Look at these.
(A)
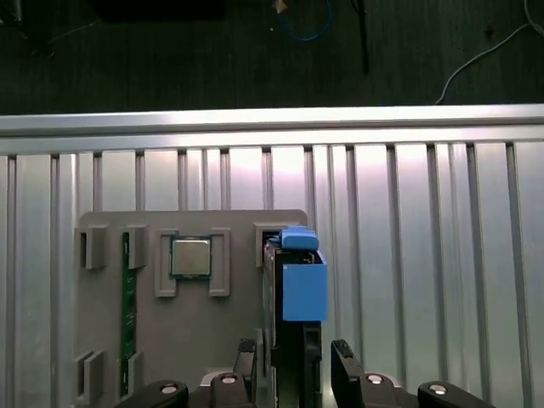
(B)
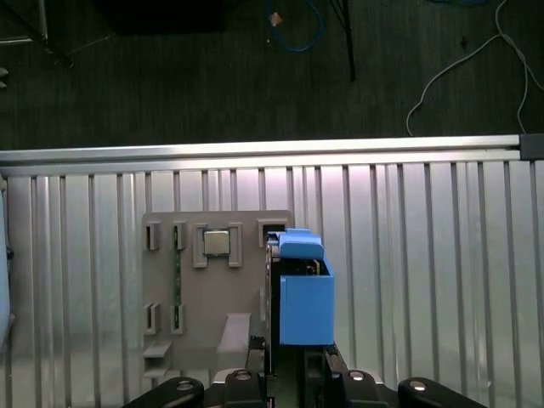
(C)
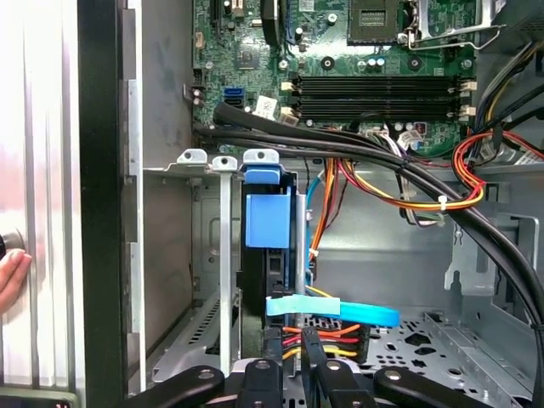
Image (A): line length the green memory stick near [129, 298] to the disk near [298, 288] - 7.5 in.
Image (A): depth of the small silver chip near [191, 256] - 11.4 in.
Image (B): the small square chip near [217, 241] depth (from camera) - 17.6 in.
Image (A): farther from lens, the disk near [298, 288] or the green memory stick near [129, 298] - The green memory stick.
